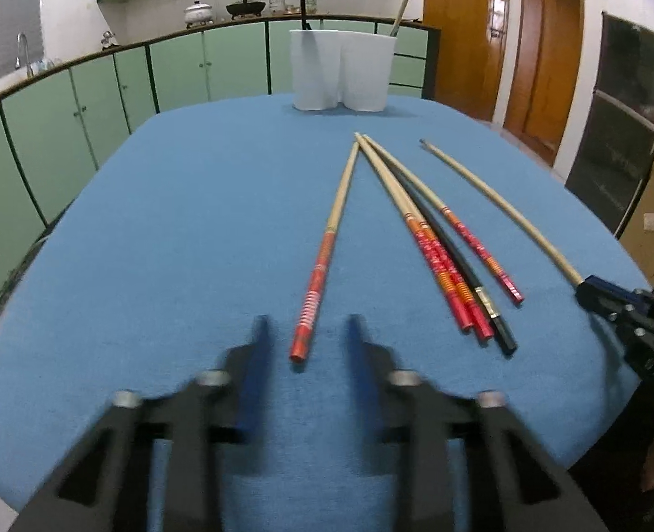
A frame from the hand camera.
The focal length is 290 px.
What's the camera's distance to the blue table at (x=166, y=229)? -> About 17.5 cm.
How far would I have to move to get from pixel (x=424, y=306) to the blue table at (x=166, y=229) in a straight line? -> Approximately 16.8 cm.
How far is pixel (x=295, y=438) from me, looking through this camera? -> Estimated at 9.4 cm.
From where the camera stands, is pixel (x=322, y=150) or pixel (x=240, y=472) closer? -> pixel (x=240, y=472)
